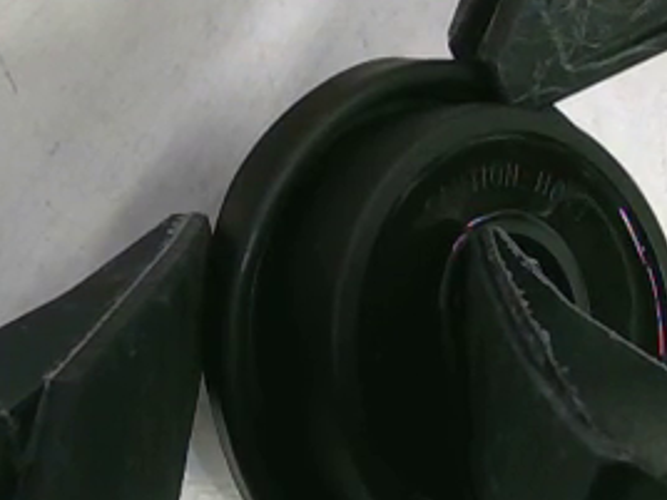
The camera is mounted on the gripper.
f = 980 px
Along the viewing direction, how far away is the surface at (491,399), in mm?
About 110 millimeters from the camera.
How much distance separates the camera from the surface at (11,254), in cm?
Maybe 20.4 centimeters.
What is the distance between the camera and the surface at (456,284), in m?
Approximately 0.133 meters.
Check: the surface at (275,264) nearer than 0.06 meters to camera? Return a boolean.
false
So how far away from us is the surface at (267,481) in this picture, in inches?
Looks like 5.1 inches.
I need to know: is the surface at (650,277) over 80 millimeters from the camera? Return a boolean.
true
